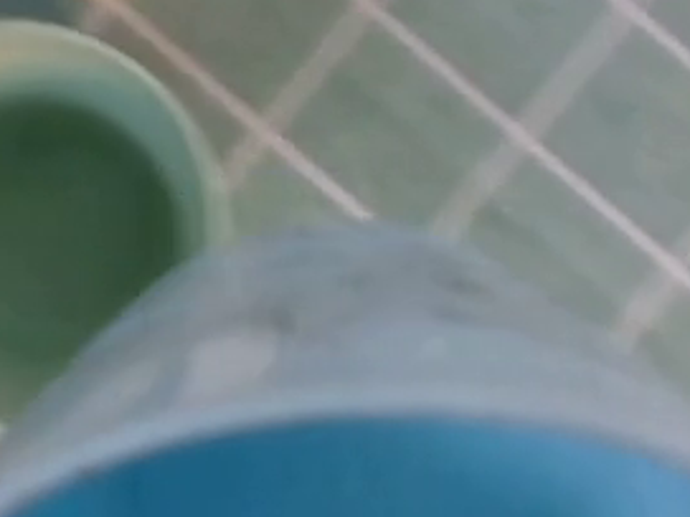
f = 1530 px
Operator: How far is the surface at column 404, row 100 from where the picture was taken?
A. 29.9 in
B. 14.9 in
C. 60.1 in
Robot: B.
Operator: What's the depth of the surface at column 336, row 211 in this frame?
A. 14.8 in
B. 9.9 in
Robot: A.
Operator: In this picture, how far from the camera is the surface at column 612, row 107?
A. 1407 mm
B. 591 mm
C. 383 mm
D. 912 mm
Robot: C.
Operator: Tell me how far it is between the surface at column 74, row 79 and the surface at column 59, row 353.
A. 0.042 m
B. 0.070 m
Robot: B.
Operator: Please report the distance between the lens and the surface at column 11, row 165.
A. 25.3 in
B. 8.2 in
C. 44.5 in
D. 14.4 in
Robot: D.
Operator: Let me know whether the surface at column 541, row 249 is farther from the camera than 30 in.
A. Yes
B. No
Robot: B.
